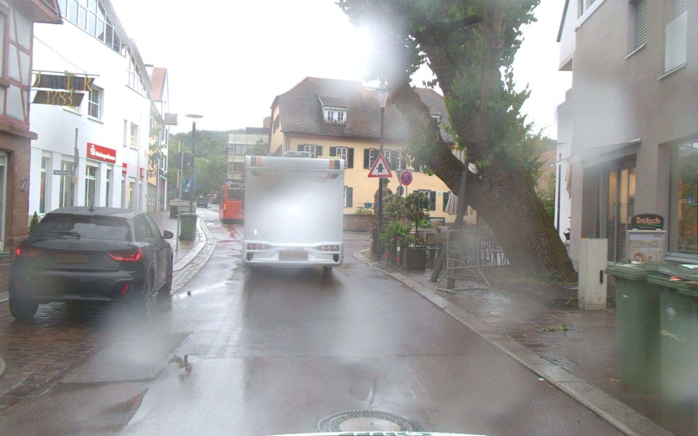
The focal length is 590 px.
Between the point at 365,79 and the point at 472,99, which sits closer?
the point at 472,99

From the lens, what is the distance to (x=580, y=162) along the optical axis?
61.2 ft

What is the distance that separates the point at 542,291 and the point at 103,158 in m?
24.8

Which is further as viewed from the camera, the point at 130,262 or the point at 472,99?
the point at 472,99

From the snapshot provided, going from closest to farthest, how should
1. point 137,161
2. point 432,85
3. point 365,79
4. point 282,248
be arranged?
point 432,85 → point 282,248 → point 365,79 → point 137,161

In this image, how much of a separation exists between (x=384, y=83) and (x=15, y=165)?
8.54 metres

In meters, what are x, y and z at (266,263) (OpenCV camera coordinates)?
(-1.88, 0.99, 12.52)

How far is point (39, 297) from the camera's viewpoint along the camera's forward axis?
24.1ft

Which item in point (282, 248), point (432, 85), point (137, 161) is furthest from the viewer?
point (137, 161)

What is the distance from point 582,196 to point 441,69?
9.29 metres

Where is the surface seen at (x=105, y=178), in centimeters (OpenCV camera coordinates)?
(-1254, -174, 2953)

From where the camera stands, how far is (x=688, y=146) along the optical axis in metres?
13.1

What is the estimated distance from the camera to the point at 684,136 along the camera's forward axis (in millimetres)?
11946

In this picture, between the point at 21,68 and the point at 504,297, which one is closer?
the point at 504,297

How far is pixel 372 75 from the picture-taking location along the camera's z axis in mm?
14142

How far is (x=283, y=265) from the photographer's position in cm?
1257

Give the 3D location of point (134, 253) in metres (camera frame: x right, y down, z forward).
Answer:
(-2.90, 0.49, 7.74)

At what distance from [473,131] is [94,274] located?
7.37m

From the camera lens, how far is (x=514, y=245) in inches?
462

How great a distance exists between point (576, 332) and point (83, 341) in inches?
247

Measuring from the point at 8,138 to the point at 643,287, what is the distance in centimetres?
1277

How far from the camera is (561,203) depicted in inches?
1302

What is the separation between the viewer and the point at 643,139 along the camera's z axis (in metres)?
13.9
